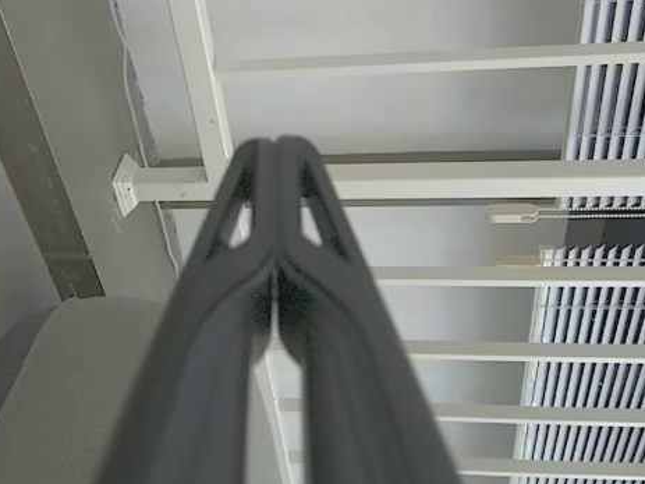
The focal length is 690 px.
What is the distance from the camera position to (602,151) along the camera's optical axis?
0.965 meters

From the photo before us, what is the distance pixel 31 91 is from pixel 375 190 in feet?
1.609

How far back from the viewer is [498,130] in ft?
3.593

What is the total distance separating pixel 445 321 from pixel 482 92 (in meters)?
0.433

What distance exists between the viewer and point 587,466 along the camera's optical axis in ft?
4.620

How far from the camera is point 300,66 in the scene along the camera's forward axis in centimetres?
84.1

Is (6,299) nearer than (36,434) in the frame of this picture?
No

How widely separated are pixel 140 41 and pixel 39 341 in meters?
0.554

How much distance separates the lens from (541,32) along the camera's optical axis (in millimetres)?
1033

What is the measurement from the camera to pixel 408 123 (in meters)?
1.106

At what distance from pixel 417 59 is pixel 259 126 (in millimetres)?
355

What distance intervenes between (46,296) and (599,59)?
2.569ft

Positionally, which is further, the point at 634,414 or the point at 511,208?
the point at 634,414

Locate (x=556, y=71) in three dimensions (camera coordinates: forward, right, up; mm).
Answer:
(1037, 354, 259)

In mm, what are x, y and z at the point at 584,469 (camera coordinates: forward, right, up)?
(1402, 483, -415)

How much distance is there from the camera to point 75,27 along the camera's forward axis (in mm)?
844

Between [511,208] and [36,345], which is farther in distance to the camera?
[511,208]

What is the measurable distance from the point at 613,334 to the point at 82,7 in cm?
101.0

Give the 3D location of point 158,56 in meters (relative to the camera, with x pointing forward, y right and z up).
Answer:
(1.075, -0.271, 0.306)

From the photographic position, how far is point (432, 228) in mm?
1202

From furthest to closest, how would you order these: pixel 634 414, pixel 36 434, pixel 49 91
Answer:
pixel 634 414 → pixel 49 91 → pixel 36 434

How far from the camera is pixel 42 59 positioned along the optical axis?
2.499 ft

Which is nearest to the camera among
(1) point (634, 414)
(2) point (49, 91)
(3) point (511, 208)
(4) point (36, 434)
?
(4) point (36, 434)
